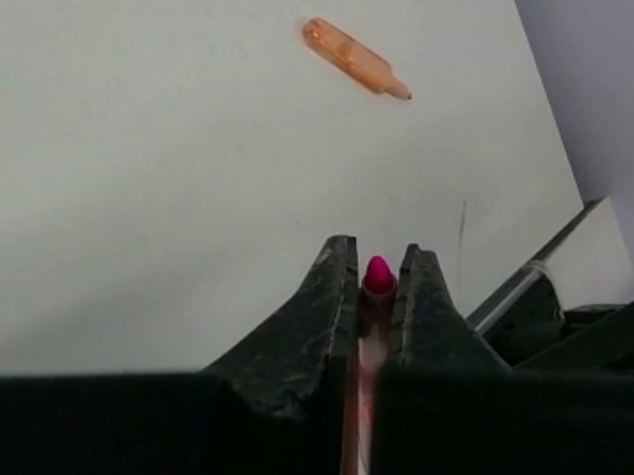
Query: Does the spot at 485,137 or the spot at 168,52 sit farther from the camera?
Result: The spot at 485,137.
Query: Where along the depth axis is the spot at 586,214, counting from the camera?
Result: ~0.74 metres.
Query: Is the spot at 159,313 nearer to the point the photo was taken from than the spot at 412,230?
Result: Yes.
